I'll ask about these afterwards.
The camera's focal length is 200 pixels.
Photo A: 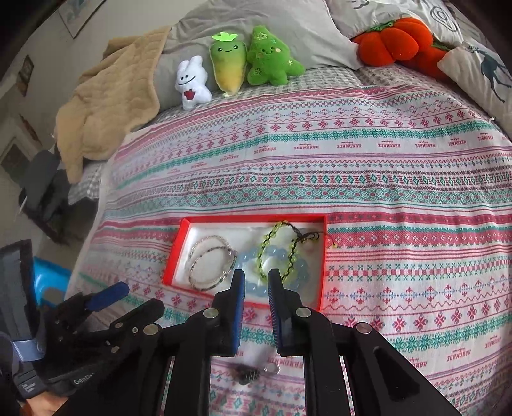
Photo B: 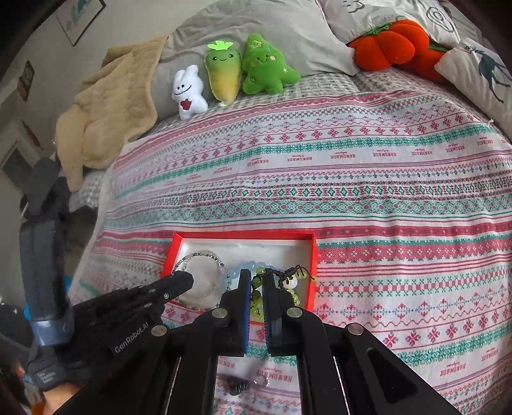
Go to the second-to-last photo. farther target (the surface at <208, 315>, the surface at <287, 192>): the surface at <287, 192>
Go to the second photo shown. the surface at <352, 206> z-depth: 236 mm
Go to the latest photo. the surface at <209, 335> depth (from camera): 66 mm
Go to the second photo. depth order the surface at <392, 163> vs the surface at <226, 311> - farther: the surface at <392, 163>
